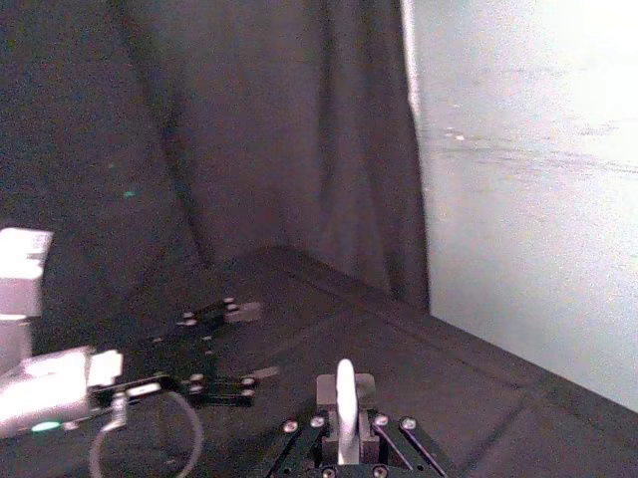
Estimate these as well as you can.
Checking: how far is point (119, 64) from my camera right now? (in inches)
24.9 in
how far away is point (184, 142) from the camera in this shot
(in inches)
28.6 in
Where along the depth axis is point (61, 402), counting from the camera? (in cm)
30.3 cm
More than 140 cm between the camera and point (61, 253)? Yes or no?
no
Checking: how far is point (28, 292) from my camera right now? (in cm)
23.2 cm
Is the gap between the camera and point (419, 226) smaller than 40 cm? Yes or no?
no
